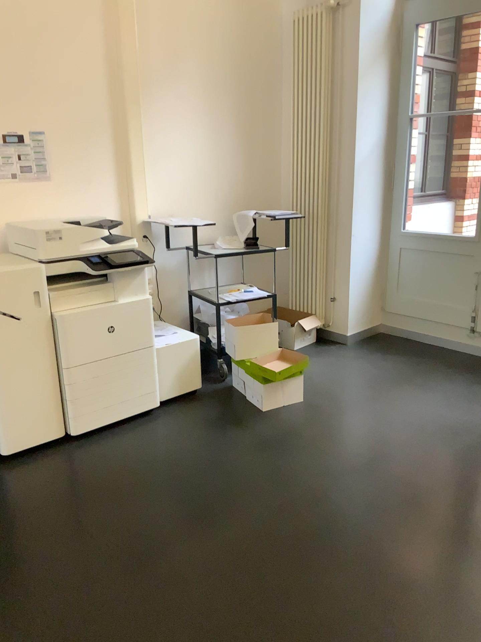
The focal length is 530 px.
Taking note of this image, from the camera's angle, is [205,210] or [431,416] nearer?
[431,416]

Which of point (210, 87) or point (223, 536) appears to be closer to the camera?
point (223, 536)

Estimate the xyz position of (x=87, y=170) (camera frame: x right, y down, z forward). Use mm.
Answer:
(-1012, -955, 3555)

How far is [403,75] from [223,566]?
3.77 metres

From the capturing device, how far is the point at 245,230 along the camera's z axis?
405cm

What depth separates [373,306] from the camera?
4688 millimetres

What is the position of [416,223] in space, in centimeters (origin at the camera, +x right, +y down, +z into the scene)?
(149, -77, 450)

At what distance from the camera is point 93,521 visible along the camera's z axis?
229 centimetres

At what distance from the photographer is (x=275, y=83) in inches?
176

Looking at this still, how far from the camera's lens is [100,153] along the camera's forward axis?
141 inches

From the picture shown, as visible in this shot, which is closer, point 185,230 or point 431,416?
point 431,416

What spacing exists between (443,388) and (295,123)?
2462 millimetres

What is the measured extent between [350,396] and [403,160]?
2.09 meters

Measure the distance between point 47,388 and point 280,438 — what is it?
130 centimetres

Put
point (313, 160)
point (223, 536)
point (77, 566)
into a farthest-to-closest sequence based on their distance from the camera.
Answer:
point (313, 160) → point (223, 536) → point (77, 566)

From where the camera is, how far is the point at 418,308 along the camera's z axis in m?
4.45

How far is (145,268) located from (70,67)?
141cm

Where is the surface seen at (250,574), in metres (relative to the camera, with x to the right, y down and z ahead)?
(0.04, 0.97, 1.98)

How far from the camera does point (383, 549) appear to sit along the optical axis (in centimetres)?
209

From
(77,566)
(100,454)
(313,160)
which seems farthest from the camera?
(313,160)

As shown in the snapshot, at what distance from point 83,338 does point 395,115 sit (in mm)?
3037

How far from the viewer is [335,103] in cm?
412

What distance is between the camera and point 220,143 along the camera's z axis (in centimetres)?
425
